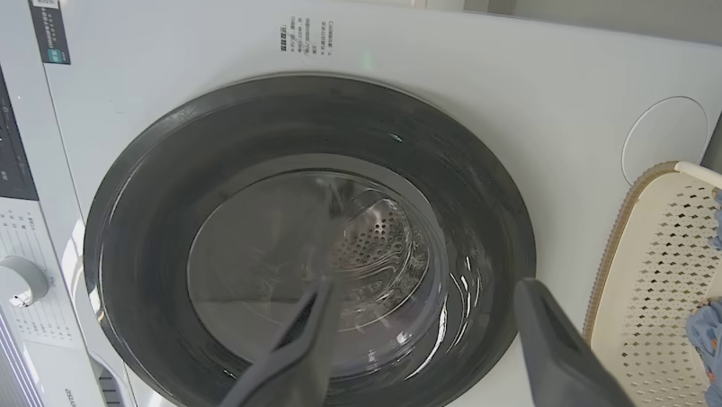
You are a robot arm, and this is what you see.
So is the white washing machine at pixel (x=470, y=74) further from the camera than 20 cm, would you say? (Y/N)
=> Y.
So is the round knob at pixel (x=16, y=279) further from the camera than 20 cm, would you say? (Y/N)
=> Y.
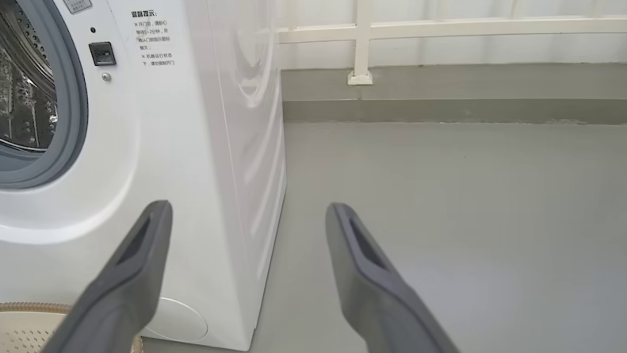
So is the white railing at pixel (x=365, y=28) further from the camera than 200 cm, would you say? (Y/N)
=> N.
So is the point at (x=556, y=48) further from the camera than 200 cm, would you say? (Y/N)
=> N.
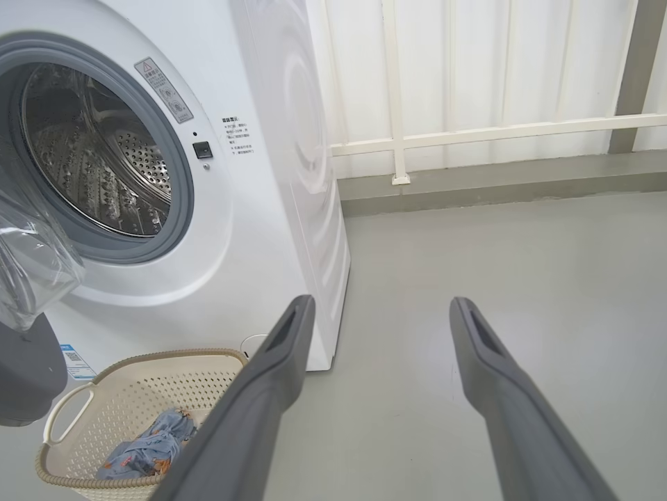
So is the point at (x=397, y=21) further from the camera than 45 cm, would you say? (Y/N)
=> Y.
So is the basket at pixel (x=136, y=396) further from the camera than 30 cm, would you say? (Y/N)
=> Y.
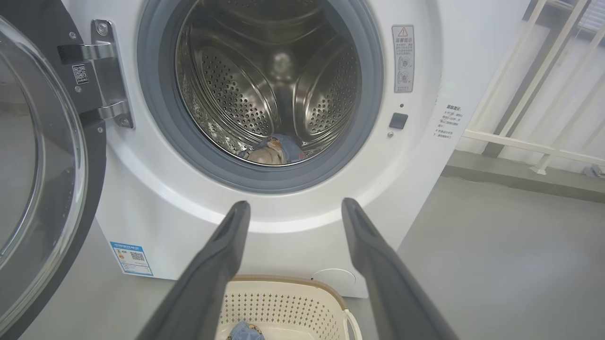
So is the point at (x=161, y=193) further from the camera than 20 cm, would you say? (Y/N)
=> Y.
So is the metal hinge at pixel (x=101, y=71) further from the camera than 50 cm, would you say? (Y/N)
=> N.
